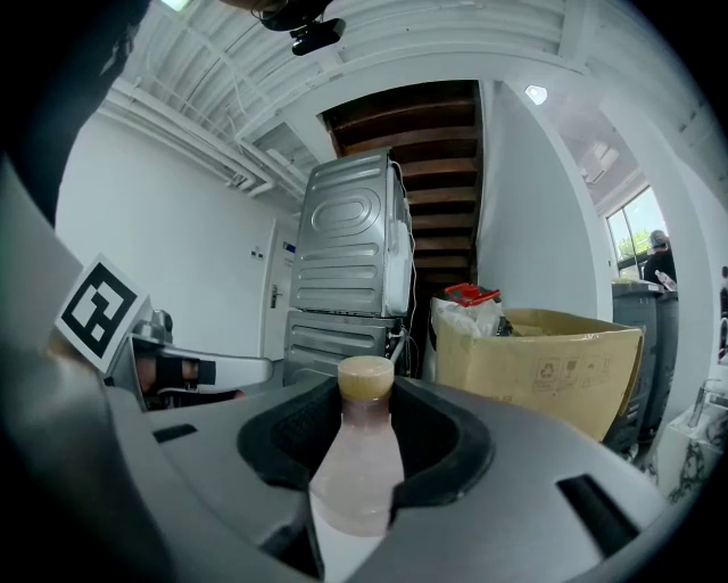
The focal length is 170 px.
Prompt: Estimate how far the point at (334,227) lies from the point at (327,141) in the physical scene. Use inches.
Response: 47.1

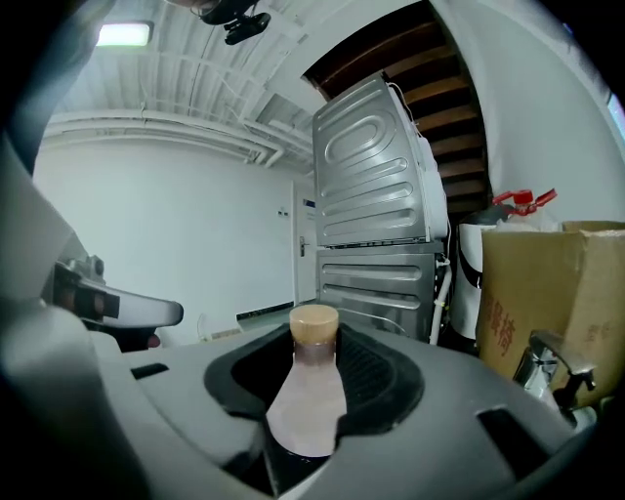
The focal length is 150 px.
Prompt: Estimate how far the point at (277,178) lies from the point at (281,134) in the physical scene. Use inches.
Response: 30.6

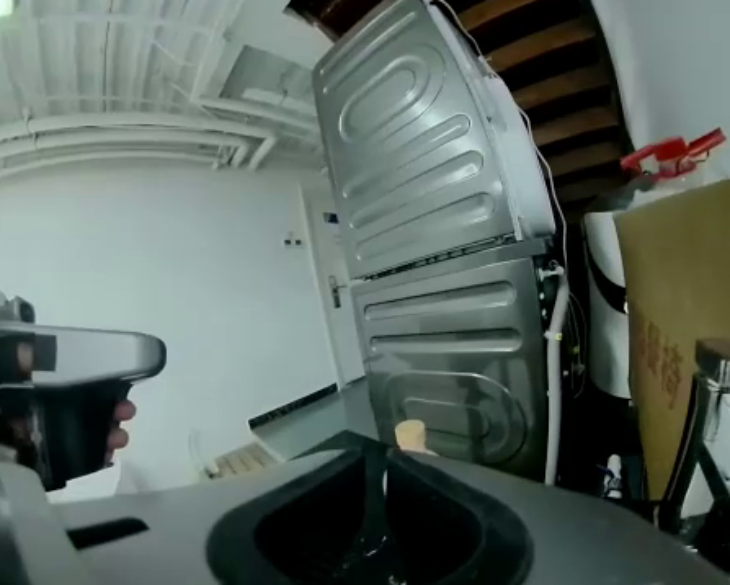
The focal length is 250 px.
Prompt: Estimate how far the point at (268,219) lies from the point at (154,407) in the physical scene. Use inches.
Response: 68.9

